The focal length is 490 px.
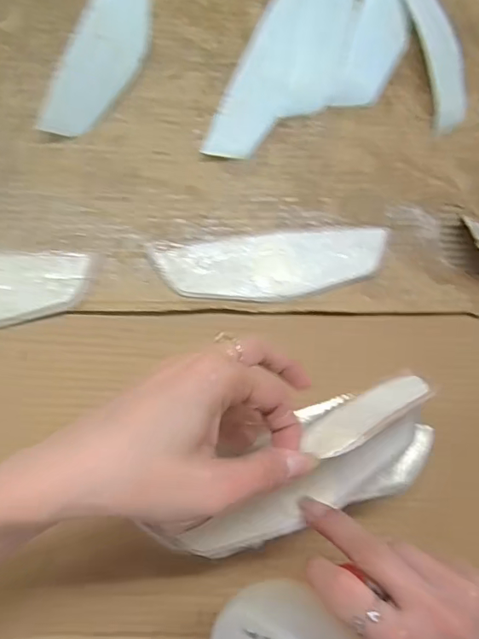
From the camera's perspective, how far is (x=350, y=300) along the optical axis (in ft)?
1.222

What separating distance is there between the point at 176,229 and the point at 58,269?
0.088m

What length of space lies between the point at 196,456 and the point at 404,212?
0.917 feet

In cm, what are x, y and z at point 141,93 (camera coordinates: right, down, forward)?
(-7.4, -16.6, 38.3)

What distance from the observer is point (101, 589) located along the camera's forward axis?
0.315m

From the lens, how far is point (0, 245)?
34.3cm

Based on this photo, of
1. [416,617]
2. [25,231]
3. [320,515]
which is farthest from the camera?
[25,231]

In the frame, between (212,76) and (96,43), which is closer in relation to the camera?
(96,43)

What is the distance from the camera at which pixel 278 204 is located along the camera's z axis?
0.383m

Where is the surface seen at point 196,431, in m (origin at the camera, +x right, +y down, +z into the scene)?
(-0.018, 0.048, 0.203)

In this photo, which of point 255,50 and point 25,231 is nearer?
point 25,231

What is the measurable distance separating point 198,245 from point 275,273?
60 millimetres

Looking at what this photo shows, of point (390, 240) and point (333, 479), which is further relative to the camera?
point (390, 240)

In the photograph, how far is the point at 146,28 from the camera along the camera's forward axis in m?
0.385

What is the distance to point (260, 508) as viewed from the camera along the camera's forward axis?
0.273 metres

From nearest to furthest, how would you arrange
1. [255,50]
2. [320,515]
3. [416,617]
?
1. [416,617]
2. [320,515]
3. [255,50]

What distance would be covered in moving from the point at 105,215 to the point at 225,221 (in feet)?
0.287

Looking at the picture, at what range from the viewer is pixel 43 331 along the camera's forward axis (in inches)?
13.24

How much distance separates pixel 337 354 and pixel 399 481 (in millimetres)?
108

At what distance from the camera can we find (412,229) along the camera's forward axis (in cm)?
39.3

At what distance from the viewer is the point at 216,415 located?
209 mm

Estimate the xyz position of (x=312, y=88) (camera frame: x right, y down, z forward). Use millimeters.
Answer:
(54, -173, 396)

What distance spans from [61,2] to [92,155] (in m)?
0.121
